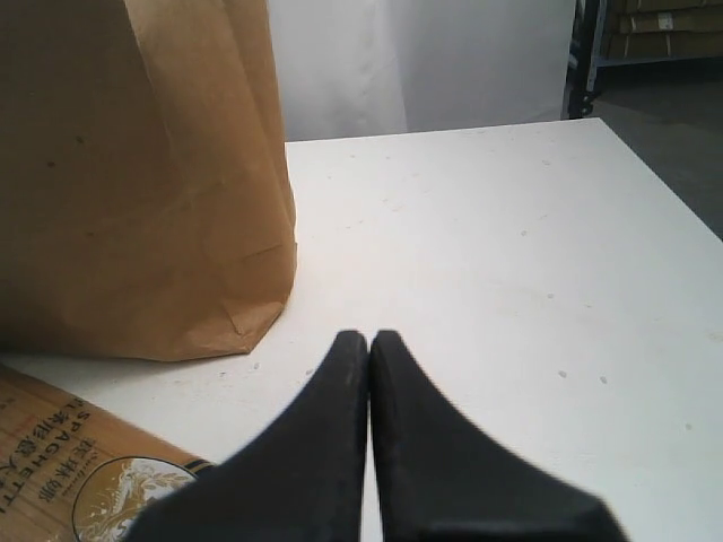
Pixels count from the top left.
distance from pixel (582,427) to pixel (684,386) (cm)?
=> About 7.3 centimetres.
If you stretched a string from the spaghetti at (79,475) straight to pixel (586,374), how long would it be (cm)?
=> About 28.8 centimetres.
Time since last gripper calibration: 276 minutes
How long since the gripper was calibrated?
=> 276 minutes
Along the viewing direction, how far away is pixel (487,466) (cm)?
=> About 6.5 centimetres.
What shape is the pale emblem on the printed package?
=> round
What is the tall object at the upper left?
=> a brown paper bag
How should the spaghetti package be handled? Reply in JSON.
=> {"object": "spaghetti package", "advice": "Grip gently and avoid bending or crushing it"}
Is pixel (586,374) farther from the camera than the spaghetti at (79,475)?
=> Yes.
